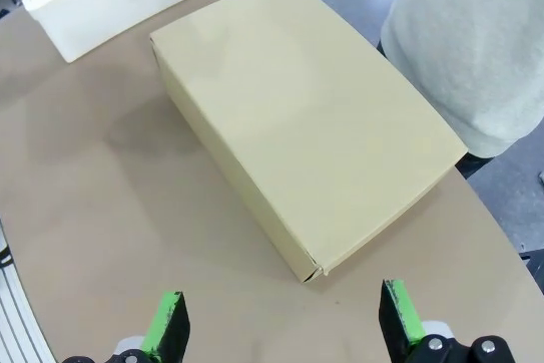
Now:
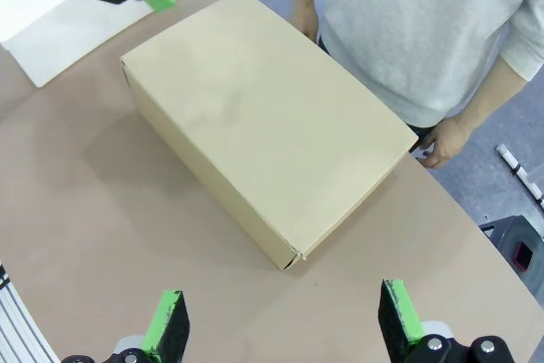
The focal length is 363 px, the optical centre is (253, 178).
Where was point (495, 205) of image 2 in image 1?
[533, 234]
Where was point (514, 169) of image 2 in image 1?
out of view
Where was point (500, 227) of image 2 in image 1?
[537, 257]
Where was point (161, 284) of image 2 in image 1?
[169, 282]
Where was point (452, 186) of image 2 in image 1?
[492, 210]
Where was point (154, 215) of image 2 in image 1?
[171, 207]
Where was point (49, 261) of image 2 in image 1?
[55, 243]
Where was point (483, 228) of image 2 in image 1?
[520, 256]
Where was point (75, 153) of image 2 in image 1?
[97, 134]
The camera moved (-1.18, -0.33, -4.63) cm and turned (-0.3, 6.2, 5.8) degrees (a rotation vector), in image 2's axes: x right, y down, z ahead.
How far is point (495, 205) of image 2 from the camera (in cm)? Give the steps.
In image 1: (533, 234)
Lens distortion: too large to triangulate
Depth ≈ 148.0 cm
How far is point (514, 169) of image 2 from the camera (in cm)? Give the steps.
In image 1: out of view, so can't triangulate
Depth ≈ 154.6 cm
